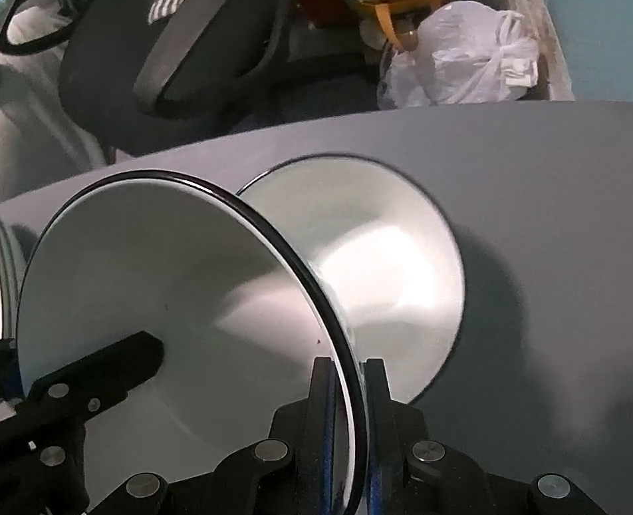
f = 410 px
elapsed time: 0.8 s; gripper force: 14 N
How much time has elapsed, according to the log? 0.8 s
How far back from the lens is the bowl at x=173, y=305 (cm)? Leave out the unit. 14.0
How far away does the point at x=596, y=160 sit from the point where this was shot (cm)? Leave out the unit. 17.7
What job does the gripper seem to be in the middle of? Picking up or placing a dish
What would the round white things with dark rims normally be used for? They are normally used for holding or serving food.
Find the depth of the point at x=506, y=304. (Unit: cm) Leave out the unit. 18.9
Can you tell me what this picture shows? Black gripper jaws hold the rim of a white, dark-edged dish above a grey table, with another round white dish behind it and some bags and dark furniture in the background.
